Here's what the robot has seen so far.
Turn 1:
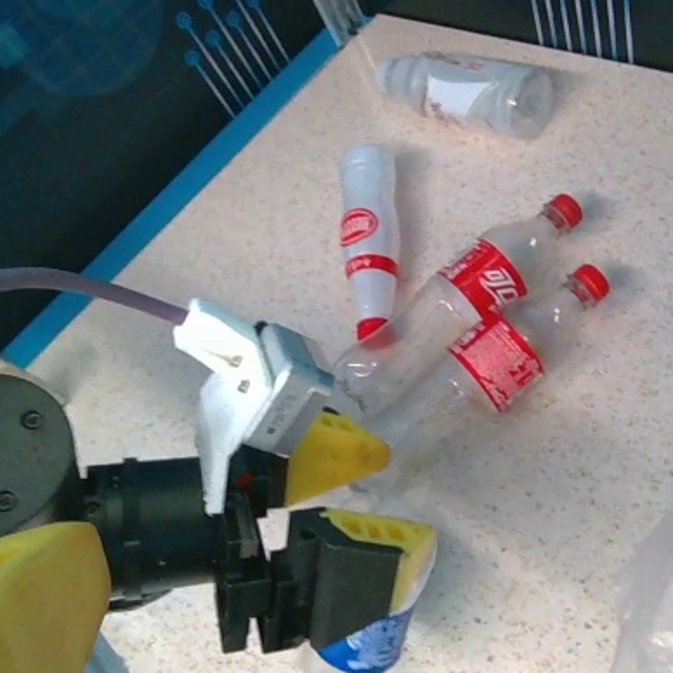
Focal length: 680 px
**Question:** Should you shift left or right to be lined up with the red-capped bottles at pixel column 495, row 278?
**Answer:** Right

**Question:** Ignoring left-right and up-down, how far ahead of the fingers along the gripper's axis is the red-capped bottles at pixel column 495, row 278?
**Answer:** 16.2 in

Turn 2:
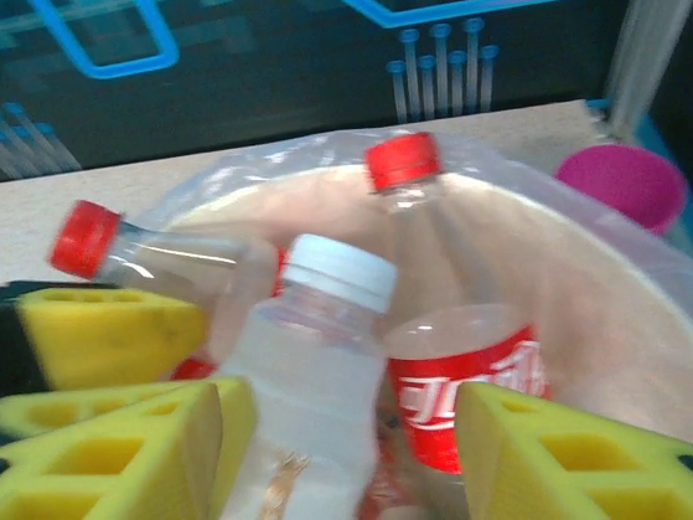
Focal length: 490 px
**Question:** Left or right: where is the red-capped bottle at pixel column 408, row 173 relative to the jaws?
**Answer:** Right

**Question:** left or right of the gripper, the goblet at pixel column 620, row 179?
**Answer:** Right

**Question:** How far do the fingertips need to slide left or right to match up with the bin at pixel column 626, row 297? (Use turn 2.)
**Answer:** Right 4.0 in

